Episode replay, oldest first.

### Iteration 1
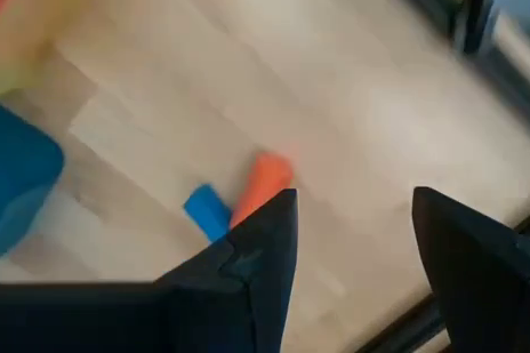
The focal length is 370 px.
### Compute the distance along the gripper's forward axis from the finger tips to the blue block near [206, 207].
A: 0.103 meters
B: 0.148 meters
B

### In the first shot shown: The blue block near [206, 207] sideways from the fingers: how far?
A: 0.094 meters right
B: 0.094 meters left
B


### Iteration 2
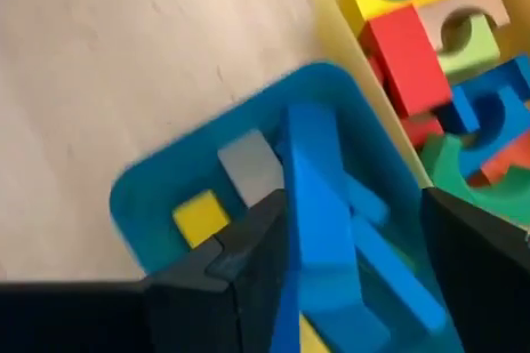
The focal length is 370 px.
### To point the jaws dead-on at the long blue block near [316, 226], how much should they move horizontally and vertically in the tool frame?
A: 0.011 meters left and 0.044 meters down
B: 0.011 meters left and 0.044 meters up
A


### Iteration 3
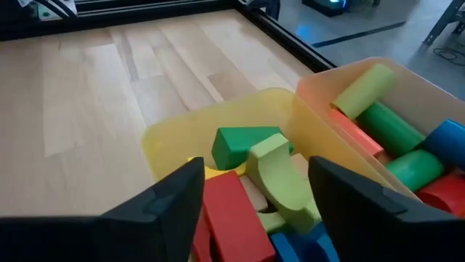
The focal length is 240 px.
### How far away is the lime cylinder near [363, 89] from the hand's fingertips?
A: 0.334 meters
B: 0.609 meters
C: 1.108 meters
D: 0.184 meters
D

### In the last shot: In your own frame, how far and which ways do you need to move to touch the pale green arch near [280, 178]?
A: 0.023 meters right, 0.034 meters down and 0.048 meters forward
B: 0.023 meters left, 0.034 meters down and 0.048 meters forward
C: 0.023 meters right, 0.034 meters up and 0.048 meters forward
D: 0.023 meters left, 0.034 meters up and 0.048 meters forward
A

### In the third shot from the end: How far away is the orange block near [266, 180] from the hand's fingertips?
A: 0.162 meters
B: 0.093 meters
A

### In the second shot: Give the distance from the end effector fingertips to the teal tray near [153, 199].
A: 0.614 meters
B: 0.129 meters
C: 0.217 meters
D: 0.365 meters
B

